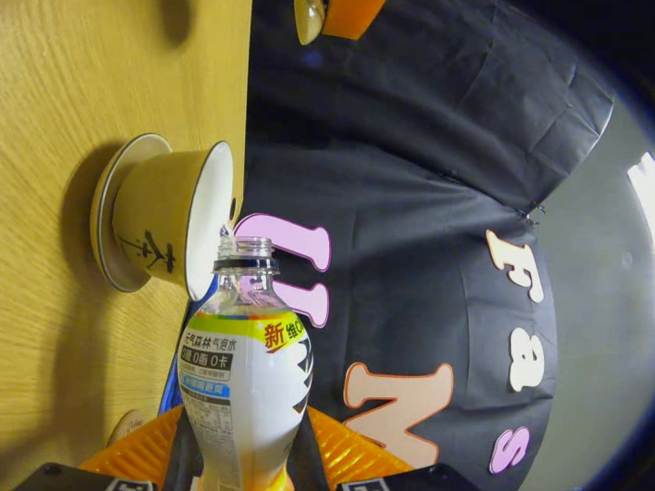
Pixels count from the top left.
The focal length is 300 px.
Distance of the surface at <281, 191> from the lens in inches? Answer in JSON. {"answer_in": 35}
Distance of the teacup at pixel <167, 219> from the lens in inches? Answer in JSON. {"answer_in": 4}
Distance of the surface at <336, 442> from the lens in inches? Answer in JSON. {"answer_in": 4}
Distance of the bottle at pixel <246, 355> from the lens in inches? Answer in JSON. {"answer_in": 4}
Distance of the surface at <464, 287> from the lens in inches? Answer in JSON. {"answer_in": 36}
Distance of the surface at <297, 332> from the lens in inches? Answer in JSON. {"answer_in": 4}
how far away is the surface at <265, 429> from the camera in this shot
Measure in inches. Answer in JSON. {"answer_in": 4}
What's the depth to the surface at <350, 130> in inches? Answer in JSON. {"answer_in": 35}
